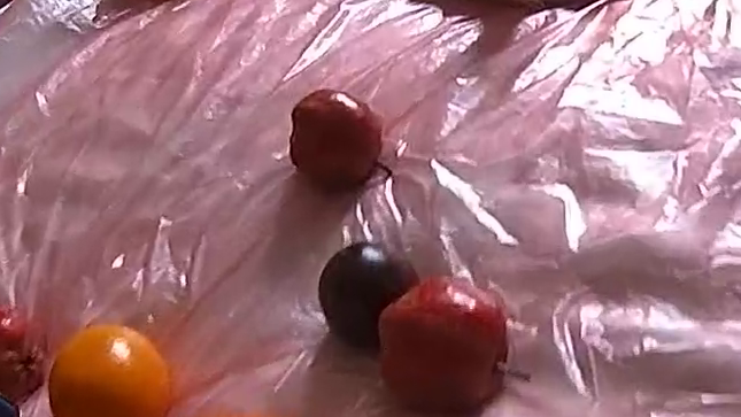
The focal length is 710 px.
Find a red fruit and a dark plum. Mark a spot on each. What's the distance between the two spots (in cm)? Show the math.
Red fruit: at (441, 338), depth: about 17.1 cm
Dark plum: at (363, 278), depth: about 19.2 cm
Difference in the image plane: about 2.6 cm
Depth difference = 19.2 - 17.1 = 2.1 cm
Total distance = sqrt(difference in the image plane^2 + depth difference^2) = sqrt(2.6^2 + 2.1^2) = 3.3 cm
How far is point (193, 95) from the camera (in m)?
0.274
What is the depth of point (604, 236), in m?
0.194
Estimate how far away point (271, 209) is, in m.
0.234
